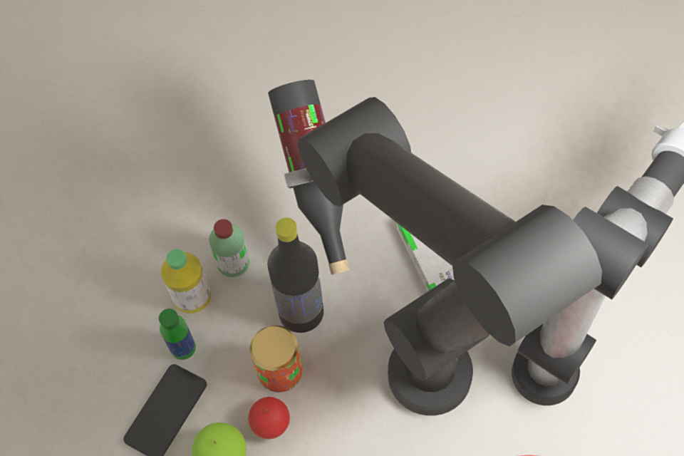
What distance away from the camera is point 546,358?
141.5 centimetres

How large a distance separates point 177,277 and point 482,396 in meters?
0.520

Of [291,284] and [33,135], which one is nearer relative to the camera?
[291,284]

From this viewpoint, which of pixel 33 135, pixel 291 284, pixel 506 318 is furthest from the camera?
pixel 33 135

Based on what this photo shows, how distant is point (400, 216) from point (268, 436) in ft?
1.726

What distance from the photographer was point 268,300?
1.636 m

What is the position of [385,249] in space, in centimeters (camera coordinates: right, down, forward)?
(7.6, 3.6, 167.4)

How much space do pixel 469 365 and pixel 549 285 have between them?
23.92 inches

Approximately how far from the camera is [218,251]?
1581 mm

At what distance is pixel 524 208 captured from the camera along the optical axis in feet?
5.585

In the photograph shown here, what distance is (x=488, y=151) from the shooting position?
1.760 m

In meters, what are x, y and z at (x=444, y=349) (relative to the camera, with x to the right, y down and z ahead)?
(0.138, 0.163, 1.304)

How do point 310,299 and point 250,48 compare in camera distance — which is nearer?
point 310,299

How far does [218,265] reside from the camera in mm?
1637

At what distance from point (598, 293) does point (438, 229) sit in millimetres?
275

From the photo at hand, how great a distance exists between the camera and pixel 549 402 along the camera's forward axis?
1517 millimetres

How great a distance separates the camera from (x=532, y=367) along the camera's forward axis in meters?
1.495
